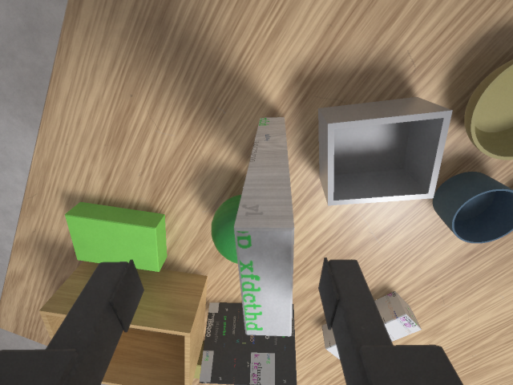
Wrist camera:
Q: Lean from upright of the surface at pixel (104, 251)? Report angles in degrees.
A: Around 90°.
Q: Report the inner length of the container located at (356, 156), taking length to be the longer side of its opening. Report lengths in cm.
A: Around 6.1 centimeters.
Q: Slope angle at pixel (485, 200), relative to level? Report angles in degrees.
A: Around 0°.
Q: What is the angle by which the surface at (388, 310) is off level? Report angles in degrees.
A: Around 90°.
